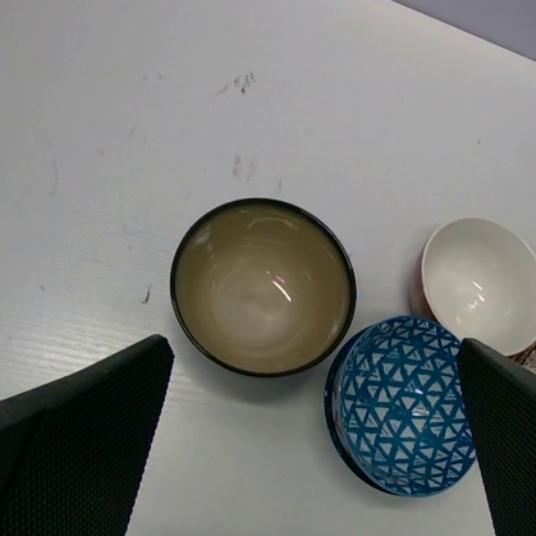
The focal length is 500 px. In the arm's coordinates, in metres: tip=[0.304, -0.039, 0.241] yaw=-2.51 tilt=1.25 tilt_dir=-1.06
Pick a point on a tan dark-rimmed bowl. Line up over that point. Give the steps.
Tan dark-rimmed bowl: at (264, 287)
Spot straight below the gripper: (217, 417)
Error right in the image ≈ 0.024 m
Error up in the image ≈ 0.095 m
Image right, in the arm's axes = (cos(yaw), sin(yaw)) = (cos(-2.51), sin(-2.51)) = (-0.807, -0.590)
Image up, in the arm's axes = (-sin(yaw), cos(yaw)) = (0.590, -0.807)
Move = error right × image right + error up × image up = 0.024 × (-0.807, -0.590) + 0.095 × (0.590, -0.807) = (0.037, -0.091) m
Goal = tip + move = (0.304, -0.039) + (0.037, -0.091) = (0.341, -0.130) m
Distance to move = √(0.037² + (-0.091)²) = 0.098 m
Already lined up (within 0.02 m)? 0.098 ≥ 0.02, so no
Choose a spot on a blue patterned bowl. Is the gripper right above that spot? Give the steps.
Blue patterned bowl: at (406, 402)
Spot straight below the gripper: (217, 417)
Error right in the image ≈ 0.138 m
Error up in the image ≈ 0.016 m
Image right, in the arm's axes = (cos(yaw), sin(yaw)) = (cos(-2.51), sin(-2.51)) = (-0.807, -0.590)
Image up, in the arm's axes = (-sin(yaw), cos(yaw)) = (0.590, -0.807)
Move = error right × image right + error up × image up = 0.138 × (-0.807, -0.590) + 0.016 × (0.590, -0.807) = (-0.102, -0.094) m
Goal = tip + move = (0.304, -0.039) + (-0.102, -0.094) = (0.202, -0.133) m
Distance to move = √((-0.102)² + (-0.094)²) = 0.139 m
Lined up (within 0.02 m)? 0.139 ≥ 0.02, so no
